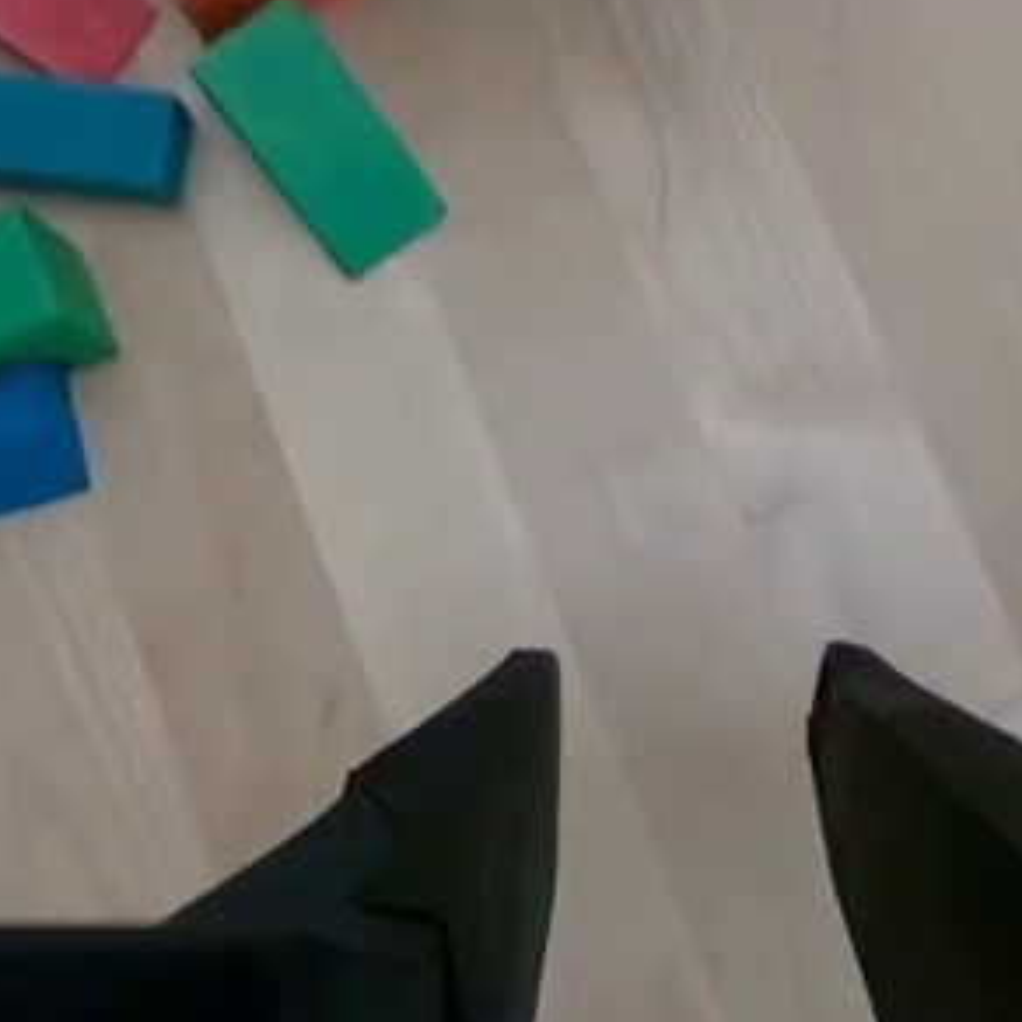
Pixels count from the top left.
After a quarter turn clockwise, is the blue block at [33, 134] below or above the green block at [281, 89]?
Above.
Held up as a printed transparency and seen from its printed side, which side of the green block at [281, 89] would the blue block at [33, 134] be on, right or left?
Left.
